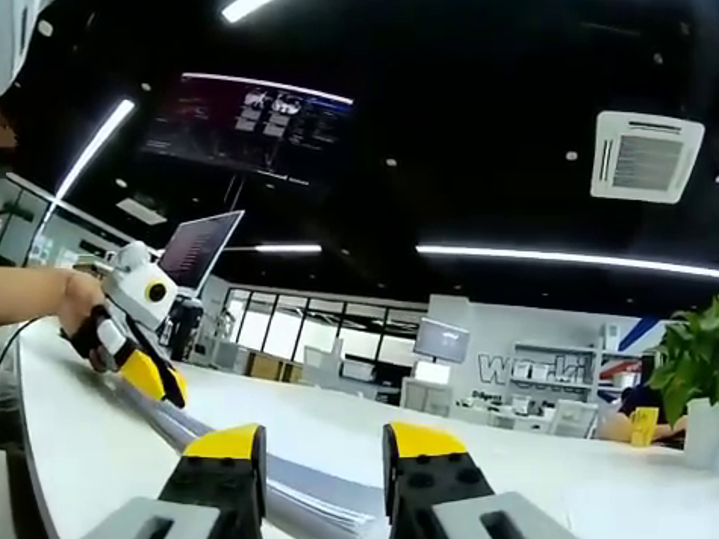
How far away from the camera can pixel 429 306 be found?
18.317 feet

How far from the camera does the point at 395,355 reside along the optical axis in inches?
210.80

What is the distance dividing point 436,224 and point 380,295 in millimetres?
2390

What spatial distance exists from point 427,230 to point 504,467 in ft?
11.560

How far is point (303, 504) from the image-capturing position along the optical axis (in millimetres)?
127

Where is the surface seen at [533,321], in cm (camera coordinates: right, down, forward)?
(296.1, 82.3, 476.5)

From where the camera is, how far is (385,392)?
4.670 meters

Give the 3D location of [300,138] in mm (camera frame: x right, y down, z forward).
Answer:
(-156, -368, 826)

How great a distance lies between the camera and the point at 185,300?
594mm

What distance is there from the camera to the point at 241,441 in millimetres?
83

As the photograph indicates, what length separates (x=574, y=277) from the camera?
411.1 centimetres

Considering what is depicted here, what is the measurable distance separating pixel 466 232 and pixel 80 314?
12.131ft

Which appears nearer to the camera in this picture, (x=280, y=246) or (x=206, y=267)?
(x=206, y=267)

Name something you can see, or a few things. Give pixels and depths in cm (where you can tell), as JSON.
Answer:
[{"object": "white table", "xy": [594, 521]}, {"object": "sheet", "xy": [276, 468]}, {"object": "open laptop", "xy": [200, 256], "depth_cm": 69.7}]

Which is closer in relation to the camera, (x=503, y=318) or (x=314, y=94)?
(x=314, y=94)

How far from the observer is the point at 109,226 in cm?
497.2

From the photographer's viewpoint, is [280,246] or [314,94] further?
[280,246]

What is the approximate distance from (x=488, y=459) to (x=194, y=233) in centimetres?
86.2
